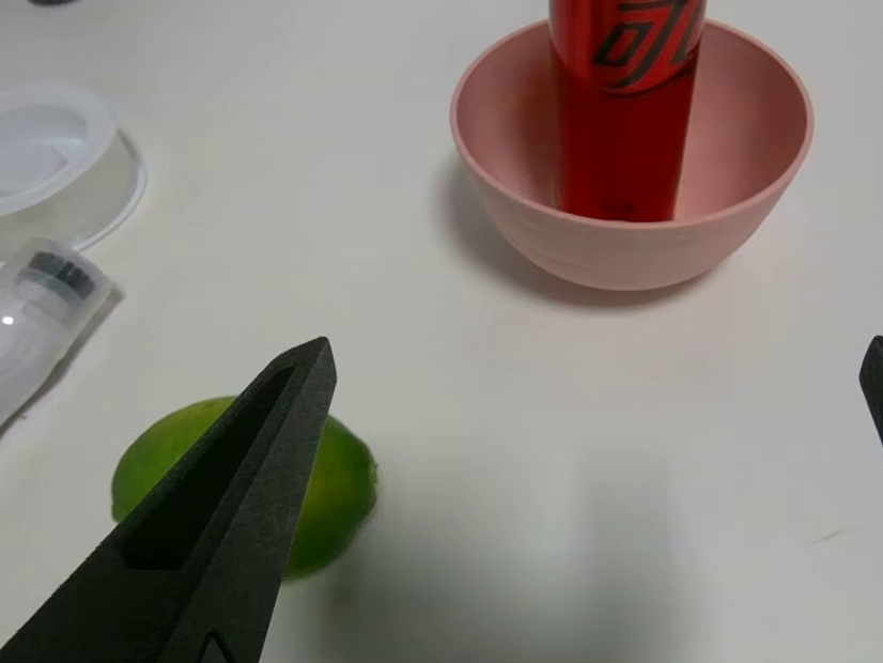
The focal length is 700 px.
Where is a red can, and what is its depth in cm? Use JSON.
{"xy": [628, 41], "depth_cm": 24.7}
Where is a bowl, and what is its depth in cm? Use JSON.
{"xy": [750, 129], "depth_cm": 32.4}
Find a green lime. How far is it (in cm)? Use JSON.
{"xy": [342, 488], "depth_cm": 23.0}
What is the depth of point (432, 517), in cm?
27.0
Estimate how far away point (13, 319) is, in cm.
28.6
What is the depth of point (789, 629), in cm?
24.3
